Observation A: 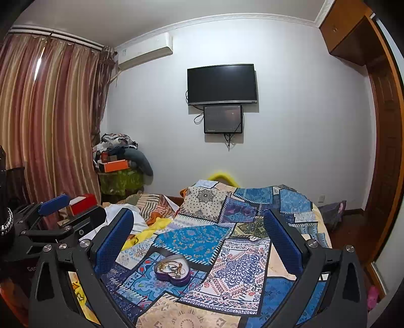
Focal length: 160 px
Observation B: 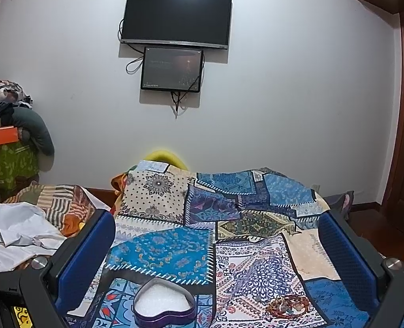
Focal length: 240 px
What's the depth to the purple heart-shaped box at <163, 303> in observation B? Along the camera's viewing axis, the purple heart-shaped box at <163, 303> in observation B is 35 cm out.
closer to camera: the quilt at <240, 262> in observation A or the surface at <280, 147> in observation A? Of the quilt at <240, 262> in observation A and the surface at <280, 147> in observation A, the shallower in depth is the quilt at <240, 262> in observation A.
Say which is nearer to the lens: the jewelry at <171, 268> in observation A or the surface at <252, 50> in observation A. The jewelry at <171, 268> in observation A and the surface at <252, 50> in observation A differ in depth, and the closer of them is the jewelry at <171, 268> in observation A.
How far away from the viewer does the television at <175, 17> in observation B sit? From the look of it, the television at <175, 17> in observation B is 139 cm from the camera.
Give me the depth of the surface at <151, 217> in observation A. The range from the camera to the surface at <151, 217> in observation A is 107 cm.
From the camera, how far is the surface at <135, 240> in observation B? The surface at <135, 240> in observation B lies at roughly 52 cm from the camera.
